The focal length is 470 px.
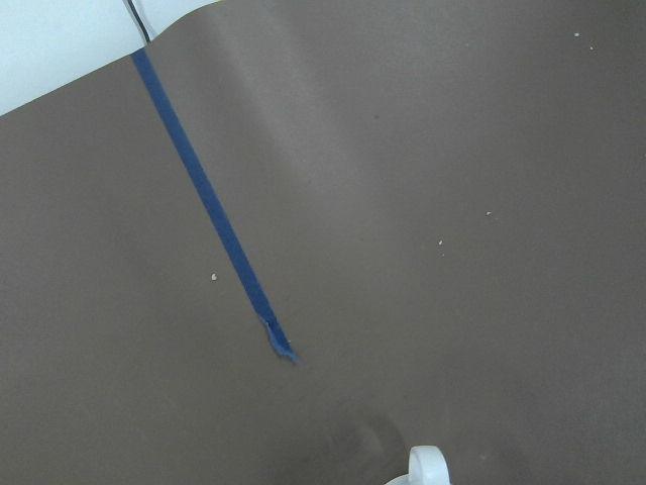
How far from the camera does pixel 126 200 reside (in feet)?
0.947

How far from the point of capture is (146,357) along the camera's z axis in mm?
278

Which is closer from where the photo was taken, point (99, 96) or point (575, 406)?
point (575, 406)

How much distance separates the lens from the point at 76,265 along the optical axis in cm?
28.4

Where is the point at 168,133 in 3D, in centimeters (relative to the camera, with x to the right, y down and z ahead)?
(-9.7, -7.0, 29.4)

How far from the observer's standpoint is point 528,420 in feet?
0.875

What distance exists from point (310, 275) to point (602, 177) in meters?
0.188

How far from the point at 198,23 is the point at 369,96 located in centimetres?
12.2

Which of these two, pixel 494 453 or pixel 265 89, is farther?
pixel 265 89

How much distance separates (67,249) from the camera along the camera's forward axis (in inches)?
11.25

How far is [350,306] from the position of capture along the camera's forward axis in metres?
0.277

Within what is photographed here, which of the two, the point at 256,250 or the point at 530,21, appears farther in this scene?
the point at 530,21

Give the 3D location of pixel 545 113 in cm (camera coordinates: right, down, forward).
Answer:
(13.9, -8.2, 29.4)

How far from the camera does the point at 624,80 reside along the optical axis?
29.7 centimetres

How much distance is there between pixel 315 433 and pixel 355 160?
164 millimetres

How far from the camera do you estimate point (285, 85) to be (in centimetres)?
29.9

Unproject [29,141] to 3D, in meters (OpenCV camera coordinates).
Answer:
(-0.185, -0.065, 0.294)

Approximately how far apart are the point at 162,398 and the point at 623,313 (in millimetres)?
274

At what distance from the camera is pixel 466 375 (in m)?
0.271

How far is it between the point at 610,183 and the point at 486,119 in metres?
0.084

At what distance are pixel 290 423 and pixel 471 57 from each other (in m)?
0.252
